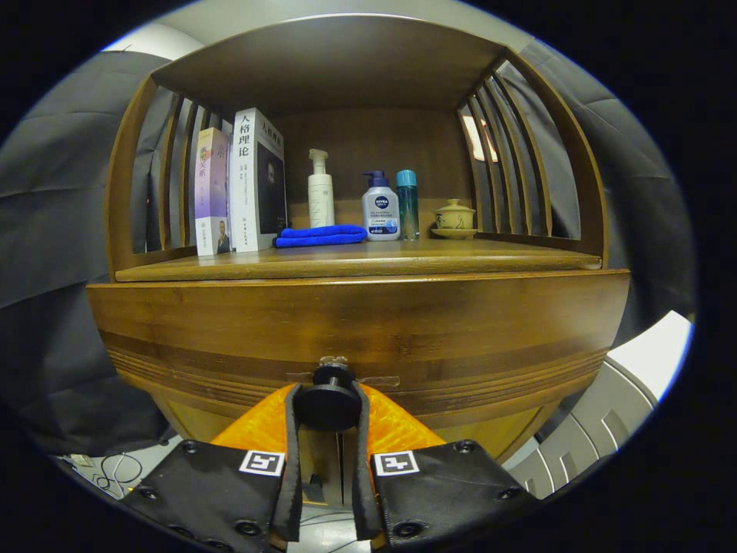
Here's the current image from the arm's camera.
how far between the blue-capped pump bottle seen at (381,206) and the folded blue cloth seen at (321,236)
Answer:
4.8 in.
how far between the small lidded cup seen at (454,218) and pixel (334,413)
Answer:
16.6 in.
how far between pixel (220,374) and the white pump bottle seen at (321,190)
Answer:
14.0 in.
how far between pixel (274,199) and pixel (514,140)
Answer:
16.8 in.
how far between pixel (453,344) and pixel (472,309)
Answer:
1.3 in.
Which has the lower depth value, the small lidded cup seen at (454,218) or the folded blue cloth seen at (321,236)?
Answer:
The folded blue cloth.
